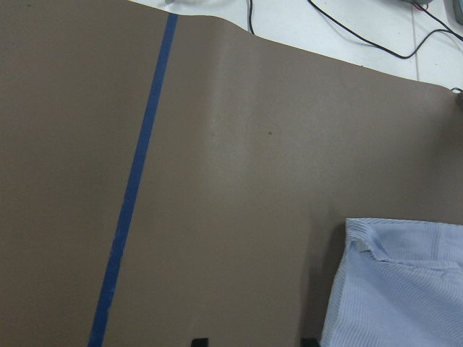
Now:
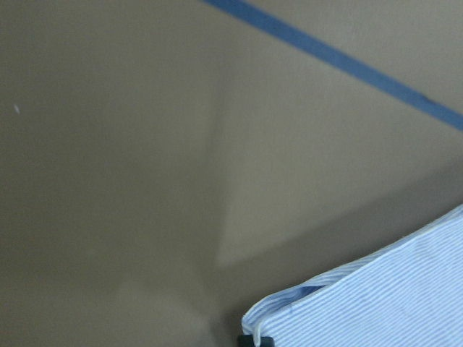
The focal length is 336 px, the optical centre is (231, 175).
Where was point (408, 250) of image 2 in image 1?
out of view
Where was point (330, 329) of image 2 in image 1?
out of view
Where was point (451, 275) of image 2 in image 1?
out of view
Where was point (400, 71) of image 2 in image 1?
out of view
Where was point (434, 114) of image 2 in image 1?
out of view
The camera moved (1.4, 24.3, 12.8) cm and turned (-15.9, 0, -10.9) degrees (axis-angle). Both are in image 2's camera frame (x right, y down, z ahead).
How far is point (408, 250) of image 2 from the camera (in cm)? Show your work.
In image 1: out of view, so can't triangulate
Estimated depth ≈ 20.5 cm
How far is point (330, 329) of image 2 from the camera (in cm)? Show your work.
In image 1: out of view, so can't triangulate
Estimated depth ≈ 18.7 cm
